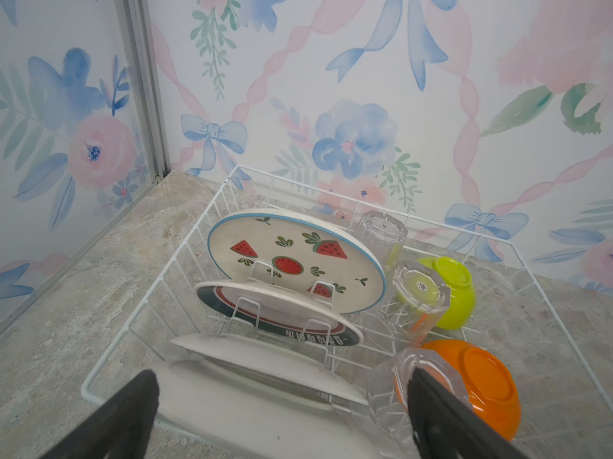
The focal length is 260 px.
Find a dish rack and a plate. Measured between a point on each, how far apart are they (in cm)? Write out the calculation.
Dish rack: at (574, 423), depth: about 34.0 cm
Plate: at (310, 252), depth: about 22.7 cm
Difference in the image plane: about 42.3 cm
Depth difference = 34.0 - 22.7 = 11.3 cm
Total distance = sqrt(difference in the image plane^2 + depth difference^2) = sqrt(42.3^2 + 11.3^2) = 43.8 cm
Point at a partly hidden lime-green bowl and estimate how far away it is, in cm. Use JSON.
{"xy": [451, 270], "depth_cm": 35.9}
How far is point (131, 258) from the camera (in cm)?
39.8
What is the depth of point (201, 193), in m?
0.536
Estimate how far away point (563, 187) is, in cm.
44.7
